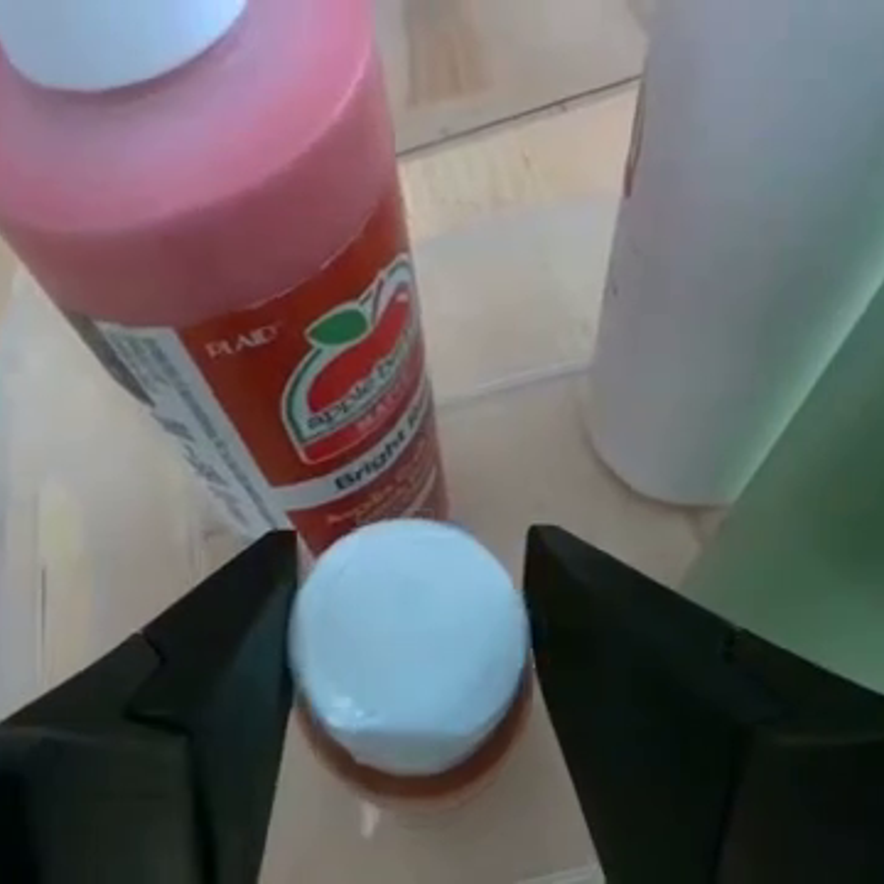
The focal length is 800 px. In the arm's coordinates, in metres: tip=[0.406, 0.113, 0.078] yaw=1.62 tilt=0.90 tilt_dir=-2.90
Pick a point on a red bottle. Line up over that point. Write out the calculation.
Red bottle: at (195, 246)
Where the gripper would land: (430, 576)
Offset right in the image ≈ -0.016 m
Offset up in the image ≈ 0.019 m
Image right, in the arm's axes = (cos(yaw), sin(yaw)) = (cos(1.62), sin(1.62)) = (-0.049, 0.999)
Image up, in the arm's axes = (-sin(yaw), cos(yaw)) = (-0.999, -0.049)
Move = offset right · image right + offset up · image up = -0.016 · (-0.049, 0.999) + 0.019 · (-0.999, -0.049) = (-0.018, -0.017) m
New position = tip + move = (0.406, 0.113) + (-0.018, -0.017) = (0.388, 0.096) m
Distance to move = √((-0.018)² + (-0.017)²) = 0.025 m
Lined up before moving (within 0.02 m)? 0.025 ≥ 0.02, so no
